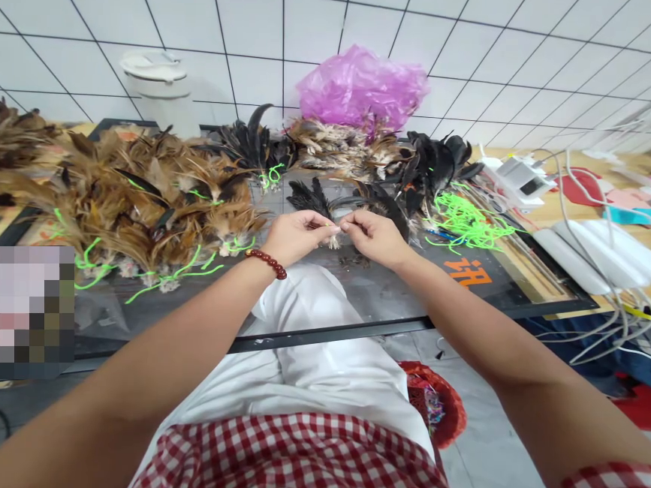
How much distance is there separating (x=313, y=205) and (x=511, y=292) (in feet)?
1.443

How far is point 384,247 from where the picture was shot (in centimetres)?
30.7

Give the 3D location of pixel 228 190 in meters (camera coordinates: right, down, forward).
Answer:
(-0.148, -0.107, 0.354)

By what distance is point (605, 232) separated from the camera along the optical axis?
40.7 centimetres

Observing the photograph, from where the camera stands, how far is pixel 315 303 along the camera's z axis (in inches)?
16.69

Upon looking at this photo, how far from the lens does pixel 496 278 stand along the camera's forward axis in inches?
18.54

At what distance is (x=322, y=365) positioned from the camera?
363mm

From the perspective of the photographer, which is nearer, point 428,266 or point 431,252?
point 428,266

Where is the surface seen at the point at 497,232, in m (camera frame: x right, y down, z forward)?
(0.308, -0.029, 0.431)

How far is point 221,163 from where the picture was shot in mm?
386

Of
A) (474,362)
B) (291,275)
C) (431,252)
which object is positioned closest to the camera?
(474,362)

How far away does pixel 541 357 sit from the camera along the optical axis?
0.784 ft

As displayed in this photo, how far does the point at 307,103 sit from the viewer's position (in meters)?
0.432

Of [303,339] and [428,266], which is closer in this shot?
[303,339]

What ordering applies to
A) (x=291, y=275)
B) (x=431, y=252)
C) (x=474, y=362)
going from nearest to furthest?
(x=474, y=362), (x=431, y=252), (x=291, y=275)

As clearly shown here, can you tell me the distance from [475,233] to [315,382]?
0.393 m

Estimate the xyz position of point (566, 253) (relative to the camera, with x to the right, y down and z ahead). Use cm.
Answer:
(39.4, 2.1, 39.7)

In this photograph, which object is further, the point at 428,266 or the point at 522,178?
the point at 522,178

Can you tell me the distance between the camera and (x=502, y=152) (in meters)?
0.722

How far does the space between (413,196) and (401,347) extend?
3.097 ft

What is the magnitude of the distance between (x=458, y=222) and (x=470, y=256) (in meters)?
0.082

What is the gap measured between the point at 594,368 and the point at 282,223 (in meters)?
1.004

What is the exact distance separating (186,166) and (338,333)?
376 millimetres
